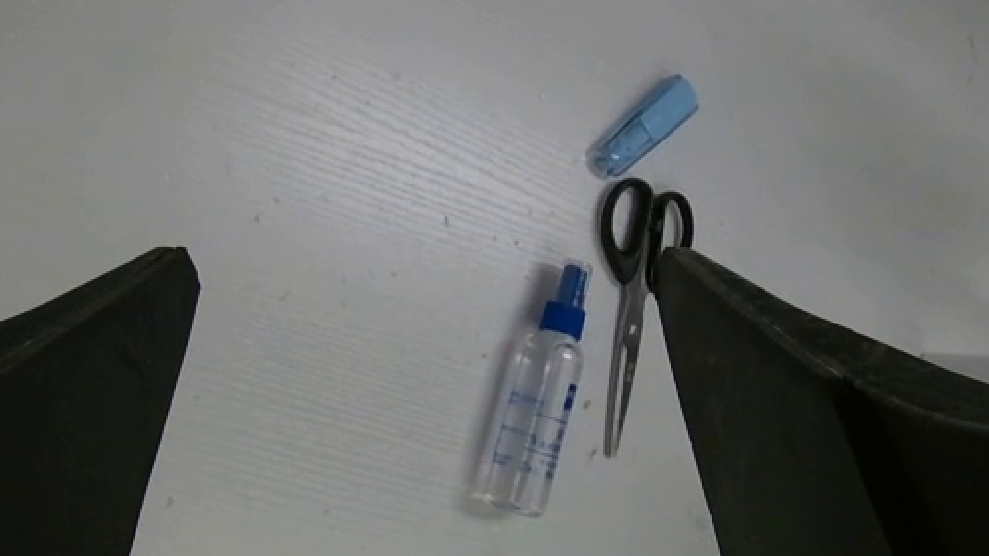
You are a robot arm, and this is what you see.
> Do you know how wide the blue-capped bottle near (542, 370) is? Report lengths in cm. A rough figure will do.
4 cm
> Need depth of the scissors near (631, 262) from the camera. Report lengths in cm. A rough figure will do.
44 cm
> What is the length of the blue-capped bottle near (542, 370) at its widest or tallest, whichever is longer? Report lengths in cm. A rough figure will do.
13 cm
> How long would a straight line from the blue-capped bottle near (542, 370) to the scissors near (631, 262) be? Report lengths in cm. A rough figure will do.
9 cm
